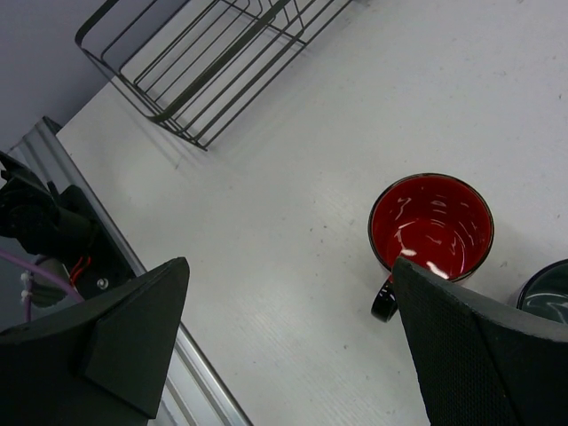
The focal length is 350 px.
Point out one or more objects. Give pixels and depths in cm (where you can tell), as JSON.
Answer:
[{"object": "aluminium rail", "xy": [204, 390], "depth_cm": 34.7}, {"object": "dark green mug", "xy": [546, 293]}, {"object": "red mug", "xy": [431, 222], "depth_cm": 32.8}]

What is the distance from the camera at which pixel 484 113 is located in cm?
36.5

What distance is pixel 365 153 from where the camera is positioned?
392mm

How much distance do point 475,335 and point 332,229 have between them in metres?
0.287

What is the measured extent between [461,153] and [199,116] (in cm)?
33.8

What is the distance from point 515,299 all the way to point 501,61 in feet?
0.859

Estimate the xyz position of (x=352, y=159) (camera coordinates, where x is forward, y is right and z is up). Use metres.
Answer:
(0.394, 0.070, 0.067)

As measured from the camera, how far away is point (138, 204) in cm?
47.4

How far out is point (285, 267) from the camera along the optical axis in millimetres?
372

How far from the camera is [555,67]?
0.358 meters

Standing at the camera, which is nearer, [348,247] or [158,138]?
[348,247]

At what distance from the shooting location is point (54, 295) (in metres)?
0.453

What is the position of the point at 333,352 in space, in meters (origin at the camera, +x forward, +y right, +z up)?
(0.325, 0.039, -0.126)

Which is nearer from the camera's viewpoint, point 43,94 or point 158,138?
point 158,138

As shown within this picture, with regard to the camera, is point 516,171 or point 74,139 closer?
point 516,171

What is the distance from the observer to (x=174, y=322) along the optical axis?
0.129m

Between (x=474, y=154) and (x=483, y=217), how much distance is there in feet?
0.416

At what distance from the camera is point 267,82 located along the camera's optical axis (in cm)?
47.8
